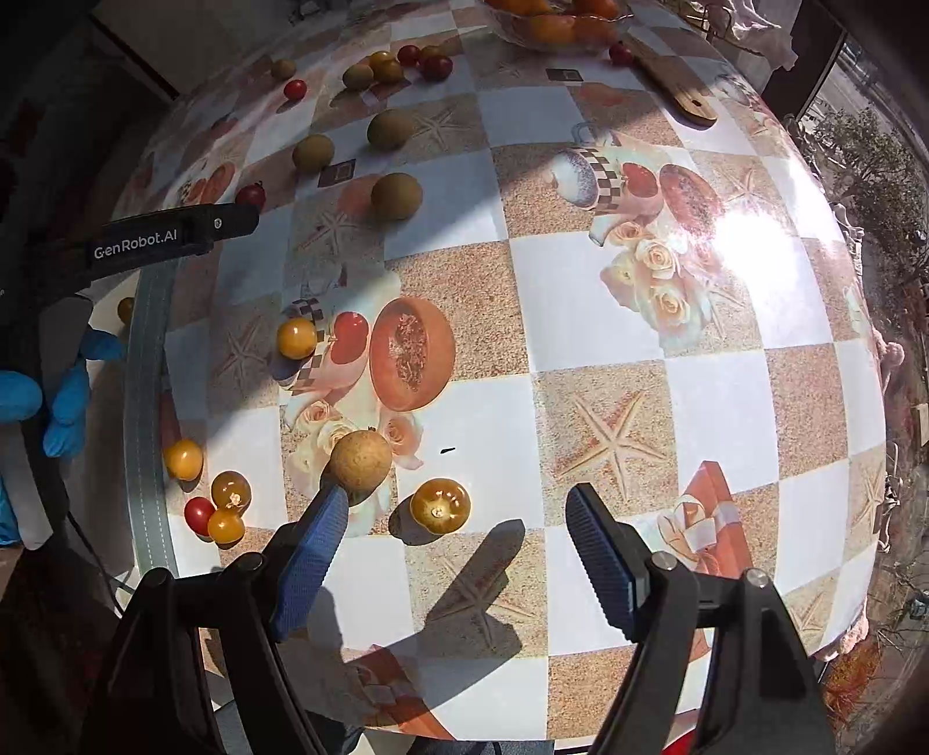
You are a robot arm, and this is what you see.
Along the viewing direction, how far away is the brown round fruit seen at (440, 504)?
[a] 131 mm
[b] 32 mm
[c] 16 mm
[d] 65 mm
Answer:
[a]
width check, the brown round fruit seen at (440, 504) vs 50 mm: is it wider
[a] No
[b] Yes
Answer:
[a]
